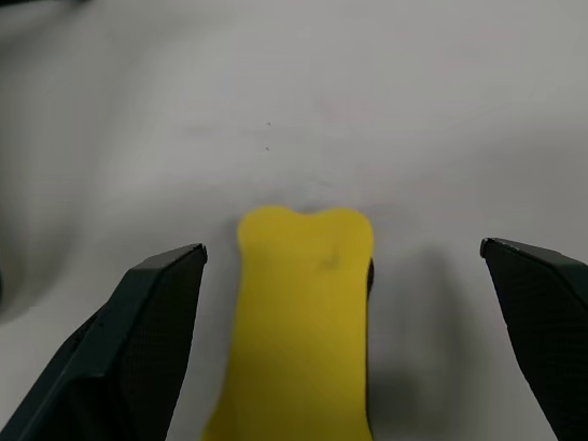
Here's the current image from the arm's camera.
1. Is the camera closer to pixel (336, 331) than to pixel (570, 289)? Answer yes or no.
No.
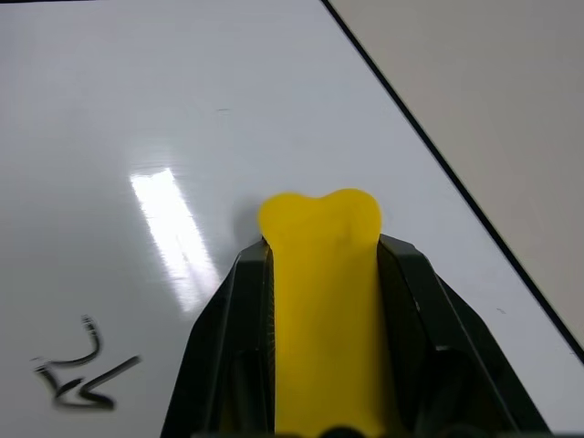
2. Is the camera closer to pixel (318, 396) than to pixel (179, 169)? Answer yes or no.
Yes.
